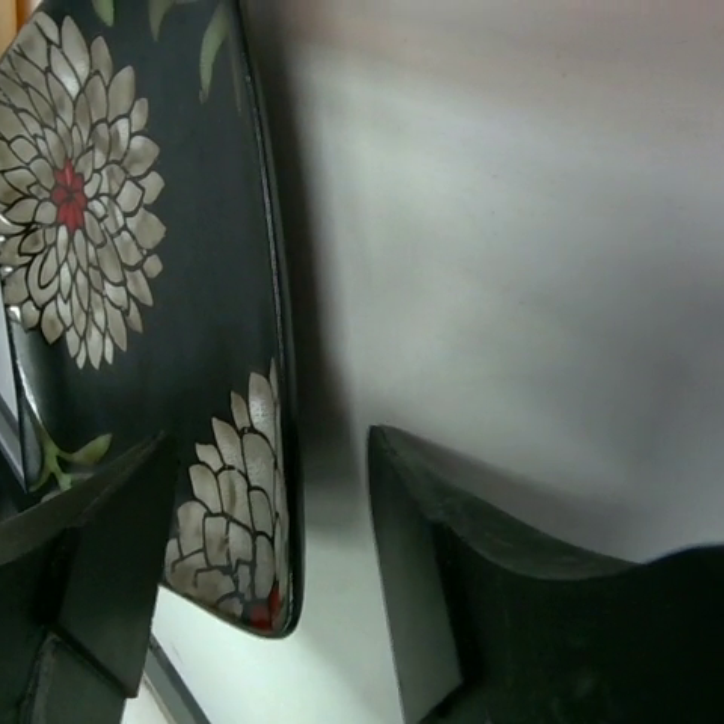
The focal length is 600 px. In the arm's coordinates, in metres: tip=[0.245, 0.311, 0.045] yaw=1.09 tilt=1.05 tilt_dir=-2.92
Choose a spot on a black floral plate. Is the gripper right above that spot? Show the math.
Black floral plate: pixel (116, 116)
Going straight down, the gripper lands at: (290, 439)
Gap right in the image ≈ -0.088 m
Gap up in the image ≈ 0.096 m
Image right, in the arm's axes = (cos(yaw), sin(yaw)) = (cos(1.09), sin(1.09)) = (0.462, 0.887)
Image up, in the arm's axes = (-sin(yaw), cos(yaw)) = (-0.887, 0.462)
Move = gap right × image right + gap up × image up = -0.088 × (0.462, 0.887) + 0.096 × (-0.887, 0.462) = (-0.126, -0.034) m
Goal = tip + move = (0.245, 0.311) + (-0.126, -0.034) = (0.119, 0.277) m
Length of the move = √((-0.126)² + (-0.034)²) = 0.131 m
Lined up (within 0.02 m)? 0.131 ≥ 0.02, so no
